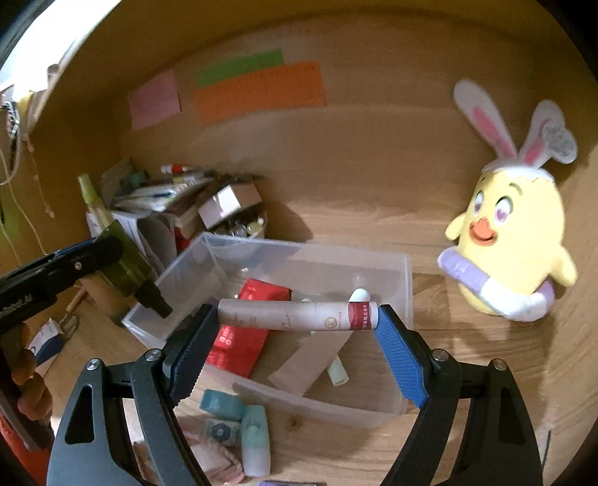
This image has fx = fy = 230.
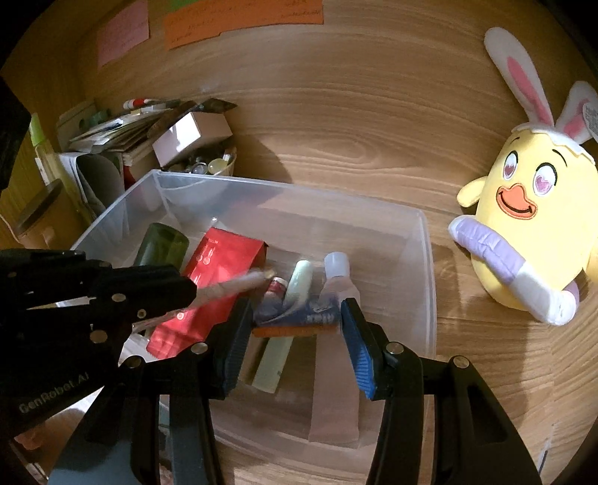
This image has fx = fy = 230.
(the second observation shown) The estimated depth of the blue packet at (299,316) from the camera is 12 cm.
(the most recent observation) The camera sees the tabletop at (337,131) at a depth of 22 cm.
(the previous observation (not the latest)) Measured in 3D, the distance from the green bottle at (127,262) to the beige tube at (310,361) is 17 cm.
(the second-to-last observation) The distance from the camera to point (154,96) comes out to 27 cm.
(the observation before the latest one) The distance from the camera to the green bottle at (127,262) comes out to 14 cm.
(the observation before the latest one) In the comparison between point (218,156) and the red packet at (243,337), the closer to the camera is the red packet at (243,337).
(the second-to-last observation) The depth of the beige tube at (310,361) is 18 cm.
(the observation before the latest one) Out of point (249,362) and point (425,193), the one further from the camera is point (425,193).
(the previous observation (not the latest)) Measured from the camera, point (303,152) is 29 cm away.
